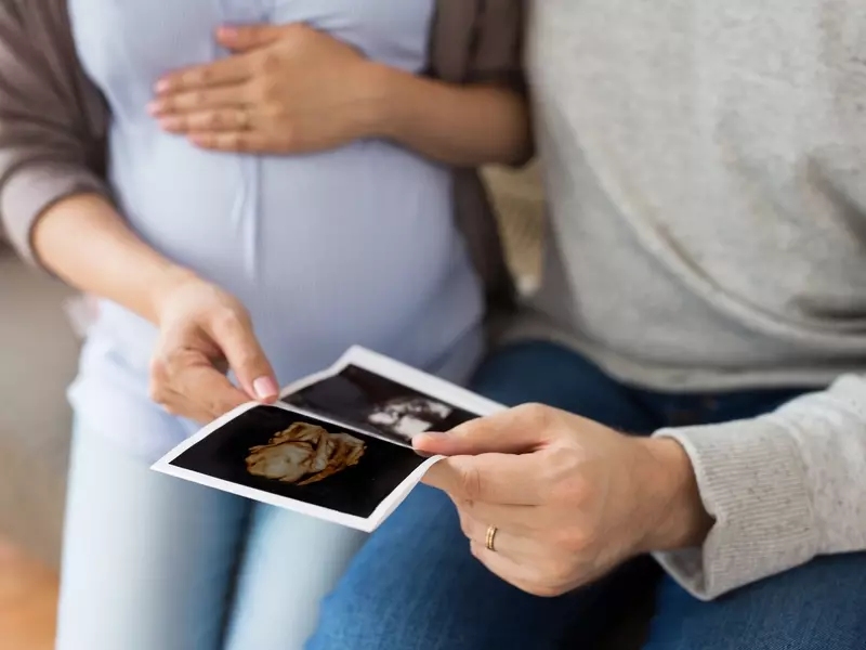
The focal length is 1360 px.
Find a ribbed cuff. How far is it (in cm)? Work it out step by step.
Position in the image: (745, 507)
Endpoints: (736, 587), (753, 420)
Apparent span = sqrt((753 - 736)**2 + (587 - 420)**2) = 168 px
Actual span ~ 11.0 cm
Distance from the camera = focal length * actual span / apparent span = 1360 * 11.0 / 168 = 89.0 cm
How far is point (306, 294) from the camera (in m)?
1.027
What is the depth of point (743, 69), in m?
0.970
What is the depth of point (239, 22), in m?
1.027
